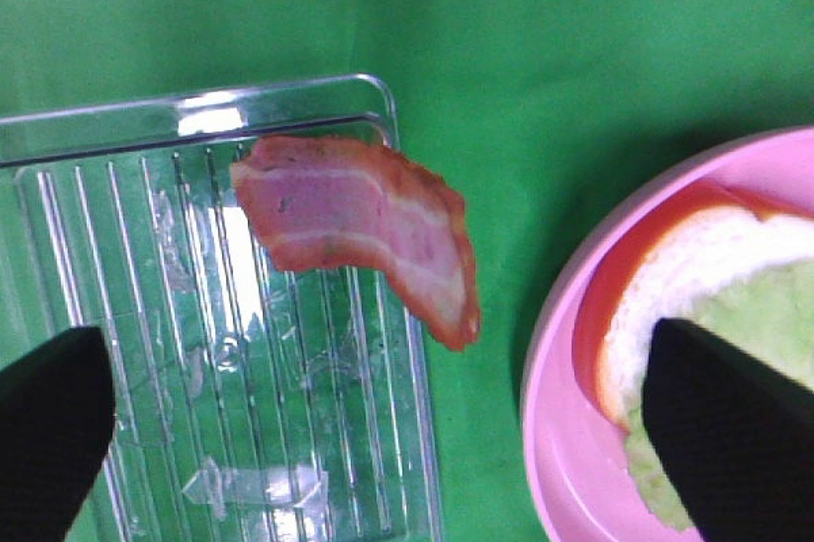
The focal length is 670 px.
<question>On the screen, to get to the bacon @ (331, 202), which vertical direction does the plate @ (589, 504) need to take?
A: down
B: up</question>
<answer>B</answer>
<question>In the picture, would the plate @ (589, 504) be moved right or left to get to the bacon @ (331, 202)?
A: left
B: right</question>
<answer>A</answer>
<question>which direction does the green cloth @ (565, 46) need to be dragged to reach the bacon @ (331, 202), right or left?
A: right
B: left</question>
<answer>B</answer>
